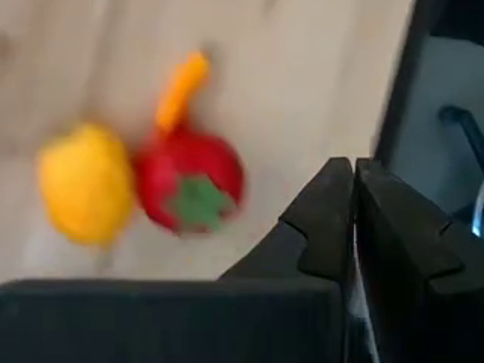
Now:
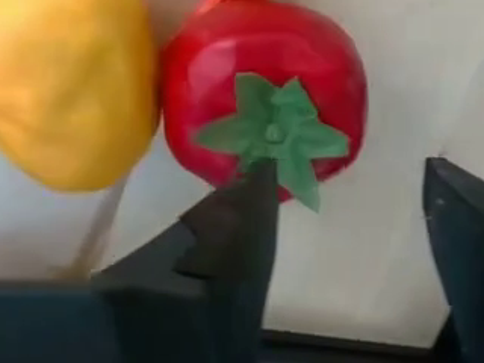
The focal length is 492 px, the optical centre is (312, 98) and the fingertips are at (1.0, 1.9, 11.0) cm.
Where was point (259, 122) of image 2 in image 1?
[189, 197]
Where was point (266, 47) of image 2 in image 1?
[190, 162]
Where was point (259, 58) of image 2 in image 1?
[186, 167]
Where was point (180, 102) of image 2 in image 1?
[149, 191]
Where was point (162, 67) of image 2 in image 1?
[137, 173]
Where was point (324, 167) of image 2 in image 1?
[225, 211]
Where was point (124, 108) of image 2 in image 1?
[122, 198]
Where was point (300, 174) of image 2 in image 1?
[212, 219]
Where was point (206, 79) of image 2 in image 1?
[161, 180]
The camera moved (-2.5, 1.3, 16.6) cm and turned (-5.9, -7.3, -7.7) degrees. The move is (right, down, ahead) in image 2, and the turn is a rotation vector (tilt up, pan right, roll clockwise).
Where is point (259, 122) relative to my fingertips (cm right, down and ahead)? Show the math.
Match in image 1: (189, 197)
Lens distortion: small, but there's too little parallax to triangulate reliably
Depth: about 13.8 cm
Right of the camera = (x - centre x) * depth / focal length = (259 - 312) * 13.8 / 492 = -1.5 cm
Down from the camera = (y - centre y) * depth / focal length = (122 - 98) * 13.8 / 492 = 0.7 cm
Offset = (right, down, depth) - fingertips = (-1.5, 0.7, 13.8) - (1.0, 1.9, 11.0) = (-2.5, -1.2, 2.8) cm
Is that point where the fingertips would close? no
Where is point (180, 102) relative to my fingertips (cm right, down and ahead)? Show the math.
Match in image 1: (149, 191)
Lens distortion: small
With the camera's turn undone = (149, 191) rotated by (5.9, 7.3, 7.7) degrees = (210, 120)
Disparity in x = 210 - 180 = 30 px
Pixels from centre = 210 - 312 = -102 px
Depth = (focal length * move right - pixels from centre * move ahead) / disparity = (492 * (-2.5) - (-102) * 16.6) / 30 = (-1230 - (-1693.2)) / 30 = 463.2 / 30 = 15.4 cm
Right of the camera = (x - centre x) * depth / focal length = (180 - 312) * 15.4 / 492 = -4.1 cm
Down from the camera = (y - centre y) * depth / focal length = (102 - 98) * 15.4 / 492 = 0.1 cm
Offset = (right, down, depth) - fingertips = (-4.1, 0.1, 15.4) - (1.0, 1.9, 11.0) = (-5.1, -1.8, 4.4) cm
Is that point where the fingertips would close? no
